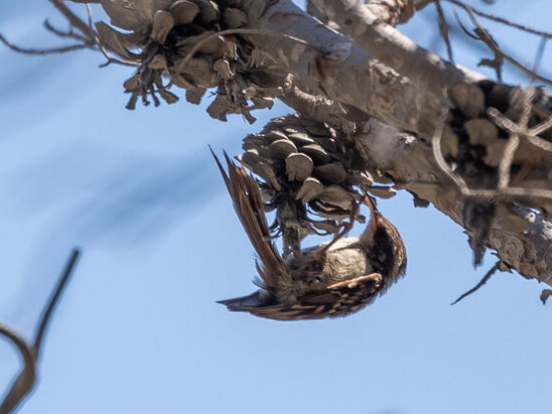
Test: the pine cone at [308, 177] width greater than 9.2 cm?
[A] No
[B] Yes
[A] No
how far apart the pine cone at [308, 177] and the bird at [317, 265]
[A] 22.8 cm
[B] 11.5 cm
[B] 11.5 cm
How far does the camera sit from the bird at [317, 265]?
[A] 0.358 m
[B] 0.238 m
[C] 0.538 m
[C] 0.538 m
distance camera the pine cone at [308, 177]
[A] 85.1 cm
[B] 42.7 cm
[B] 42.7 cm
